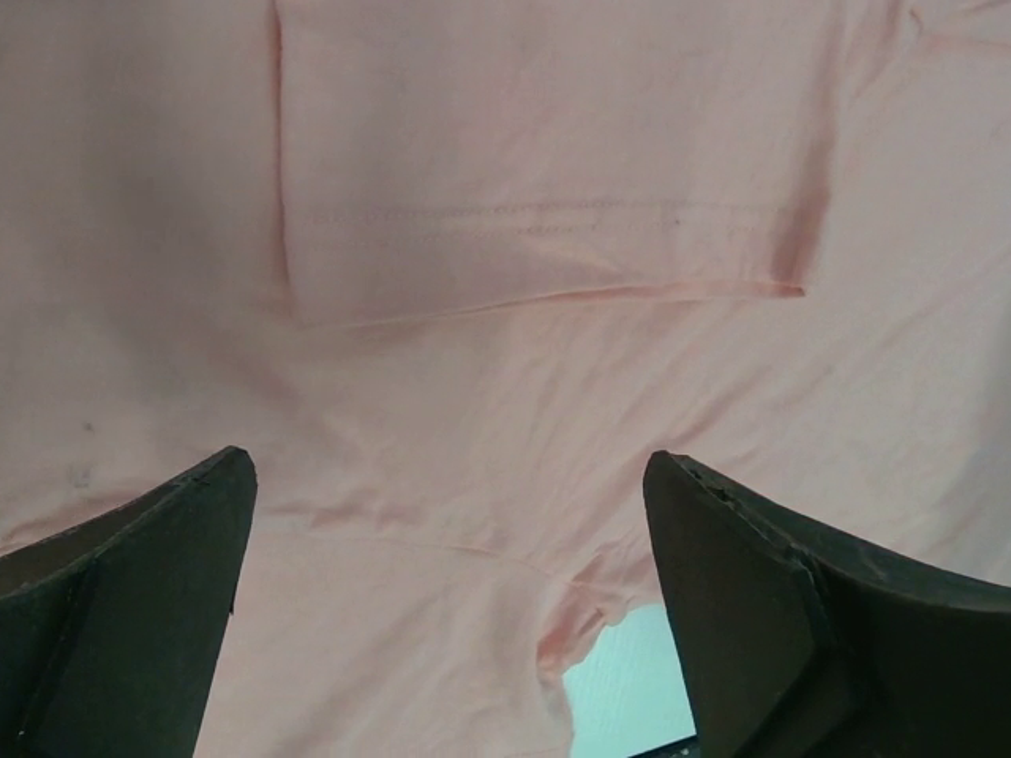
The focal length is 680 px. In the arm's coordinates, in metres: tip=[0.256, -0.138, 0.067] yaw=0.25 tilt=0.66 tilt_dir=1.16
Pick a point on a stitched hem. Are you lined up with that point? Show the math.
Stitched hem: at (529, 237)
Spot straight below the gripper: (375, 381)
Gap right in the picture: about 0.049 m
Gap up in the picture: about 0.038 m
Picture right, in the arm's axes = (cos(yaw), sin(yaw)) = (cos(0.25), sin(0.25)) = (0.969, 0.247)
Picture up, in the arm's axes = (-sin(yaw), cos(yaw)) = (-0.247, 0.969)
Move = gap right * picture right + gap up * picture up = 0.049 * (0.969, 0.247) + 0.038 * (-0.247, 0.969) = (0.038, 0.049) m
Goal = tip + move = (0.256, -0.138) + (0.038, 0.049) = (0.294, -0.089) m
Distance to move = sqrt(0.038^2 + 0.049^2) = 0.062 m
Lined up (within 0.02 m)? 0.062 >= 0.02, so no
